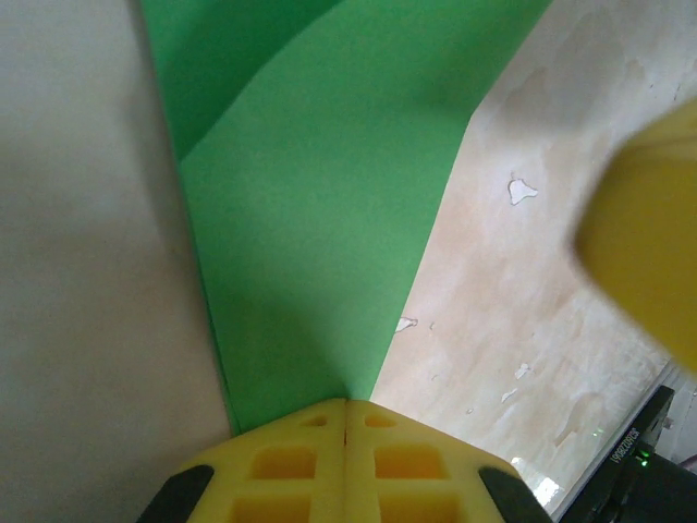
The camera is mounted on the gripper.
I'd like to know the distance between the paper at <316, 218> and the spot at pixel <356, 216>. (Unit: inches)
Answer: Just about 0.4 in.
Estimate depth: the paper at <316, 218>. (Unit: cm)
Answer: 7.3 cm, roughly.
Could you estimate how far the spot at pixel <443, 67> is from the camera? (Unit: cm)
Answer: Somewhere near 8.1 cm.
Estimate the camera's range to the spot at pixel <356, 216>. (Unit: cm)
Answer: The camera is 7.8 cm from the spot at pixel <356, 216>.
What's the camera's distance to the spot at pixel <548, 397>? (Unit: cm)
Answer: Somewhere near 18.4 cm.
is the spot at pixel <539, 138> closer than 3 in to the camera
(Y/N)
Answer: N
